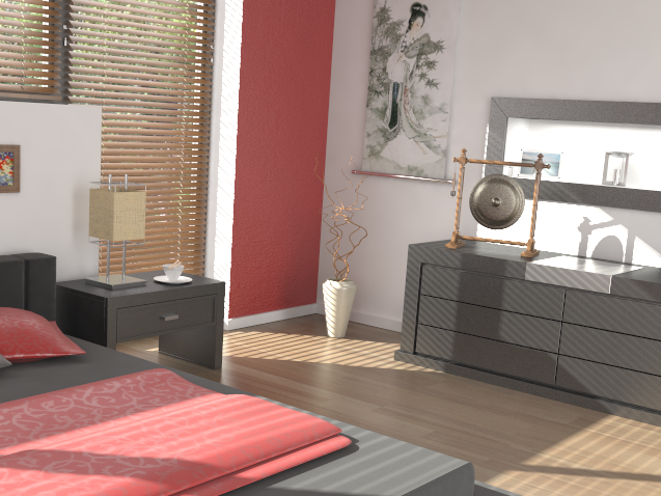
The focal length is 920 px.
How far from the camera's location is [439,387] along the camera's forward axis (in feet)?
14.1

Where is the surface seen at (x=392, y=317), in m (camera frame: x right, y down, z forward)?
(0.37, 0.41, 5.46)

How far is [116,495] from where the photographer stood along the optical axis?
2.00m

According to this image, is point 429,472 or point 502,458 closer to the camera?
point 429,472

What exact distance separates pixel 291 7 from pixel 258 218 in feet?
3.93

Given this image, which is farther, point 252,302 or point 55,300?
point 252,302

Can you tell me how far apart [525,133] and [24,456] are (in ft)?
11.9

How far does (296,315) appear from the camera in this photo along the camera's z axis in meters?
5.63

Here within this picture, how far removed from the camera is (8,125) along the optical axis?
380 centimetres

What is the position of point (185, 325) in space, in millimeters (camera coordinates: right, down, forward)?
(-662, 352, 4160)

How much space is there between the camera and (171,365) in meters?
4.36

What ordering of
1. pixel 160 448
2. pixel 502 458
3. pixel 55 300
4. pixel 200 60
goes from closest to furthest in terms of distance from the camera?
pixel 160 448, pixel 502 458, pixel 55 300, pixel 200 60

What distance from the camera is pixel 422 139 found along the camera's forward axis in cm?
523

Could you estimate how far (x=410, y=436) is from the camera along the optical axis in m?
3.60

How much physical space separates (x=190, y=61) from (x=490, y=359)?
2.21 meters

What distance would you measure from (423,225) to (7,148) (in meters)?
2.40

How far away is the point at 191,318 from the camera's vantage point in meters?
4.19

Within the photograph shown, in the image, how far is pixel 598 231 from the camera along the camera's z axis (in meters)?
4.66

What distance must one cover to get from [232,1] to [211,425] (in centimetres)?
309

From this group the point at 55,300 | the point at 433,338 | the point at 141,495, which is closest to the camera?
the point at 141,495

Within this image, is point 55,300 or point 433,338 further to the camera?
point 433,338

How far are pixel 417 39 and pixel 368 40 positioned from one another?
35 centimetres

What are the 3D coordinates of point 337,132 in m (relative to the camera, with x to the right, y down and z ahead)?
(0.04, -0.70, 5.61)
